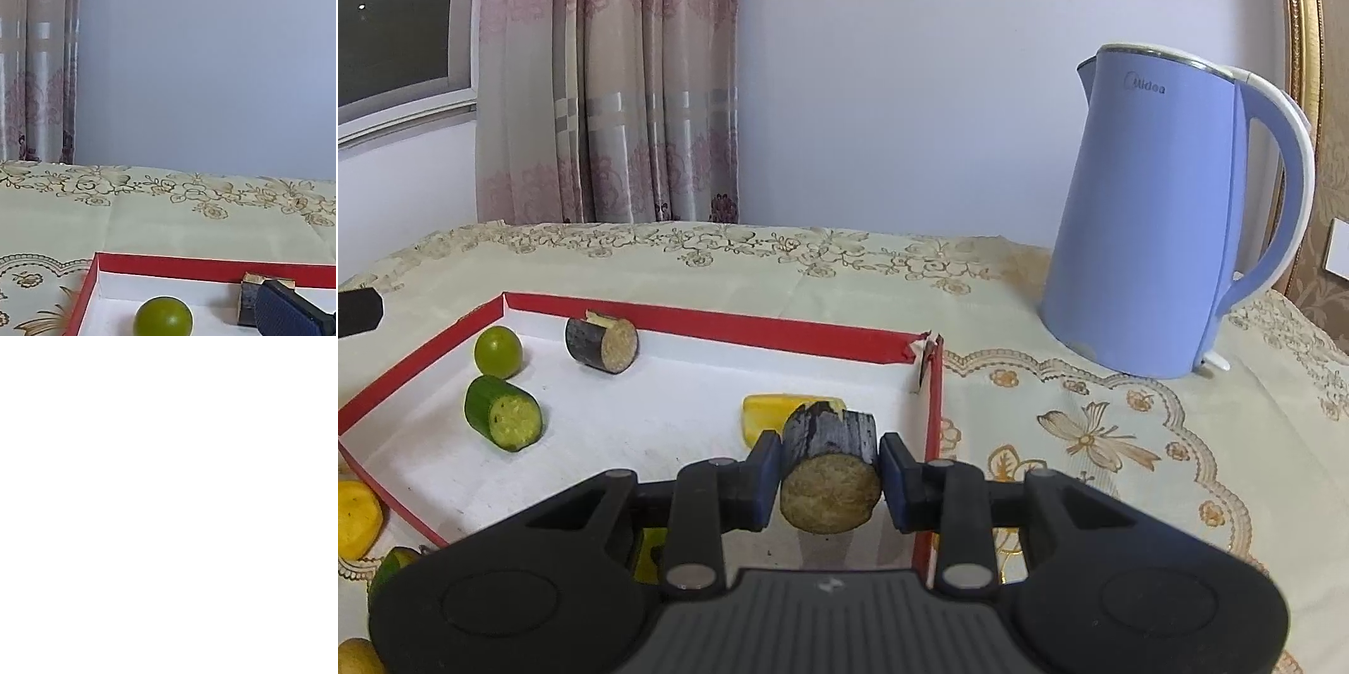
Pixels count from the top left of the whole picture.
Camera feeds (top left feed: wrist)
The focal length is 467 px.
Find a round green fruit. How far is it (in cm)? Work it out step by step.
Location: (163, 327)
Edges: (132, 327), (192, 327)
Size in pixels = 192 − 132 = 60 px
Real size ≈ 3.4 cm
Depth = focal length × real size / size in pixels = 467 × 3.4 / 60 = 26.5 cm
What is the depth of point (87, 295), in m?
0.284
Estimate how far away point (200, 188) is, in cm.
52.3
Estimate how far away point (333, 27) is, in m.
0.945
